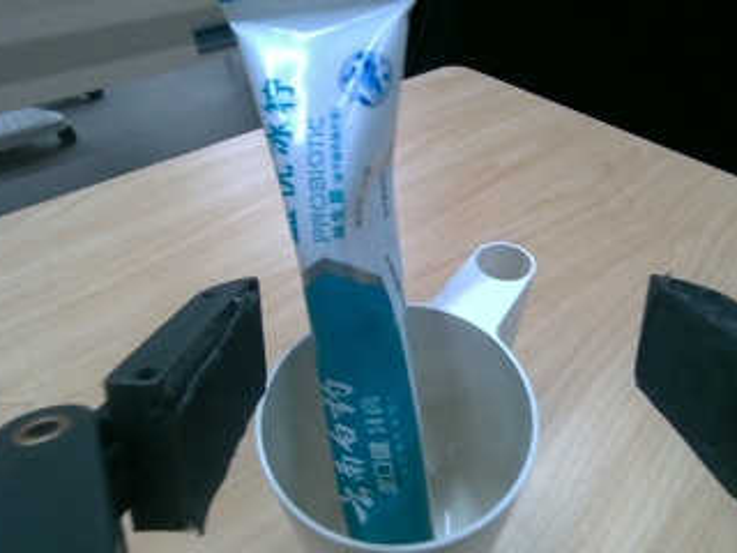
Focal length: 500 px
Q: Depth of the cup seen at [487, 402] from the viewer in cm? Roughly is fine.
A: 16 centimeters
Q: Depth-wise, the spot at [162, 448] or the spot at [21, 155]: which comes first?
A: the spot at [162, 448]
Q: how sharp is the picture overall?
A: a bit soft and grainy
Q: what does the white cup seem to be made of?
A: it looks like it's made of smooth plastic.
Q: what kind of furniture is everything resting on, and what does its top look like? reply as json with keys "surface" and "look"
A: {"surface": "table", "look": "light wood grain"}
Q: distance from the cup seen at [487, 402] to the spot at [123, 74] in cm? Roughly is fine.
A: 139 centimeters
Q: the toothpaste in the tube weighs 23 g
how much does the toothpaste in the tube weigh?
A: the toothpaste weighs 23 g.
